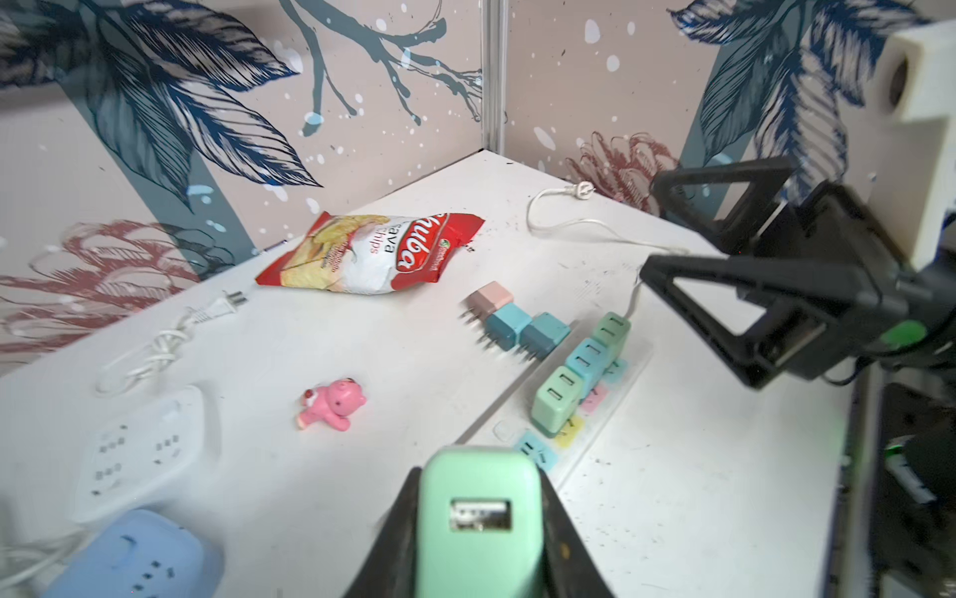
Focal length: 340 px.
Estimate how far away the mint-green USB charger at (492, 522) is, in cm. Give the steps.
Real size ≈ 2.6 cm
Edge pixels: (417, 522), (542, 522)
Apparent size = 542 - 417 = 125 px
Depth = focal length * real size / apparent size = 340 * 2.6 / 125 = 7.1 cm
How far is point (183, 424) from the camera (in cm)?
31.2
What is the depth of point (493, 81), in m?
0.754
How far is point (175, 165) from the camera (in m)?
0.448
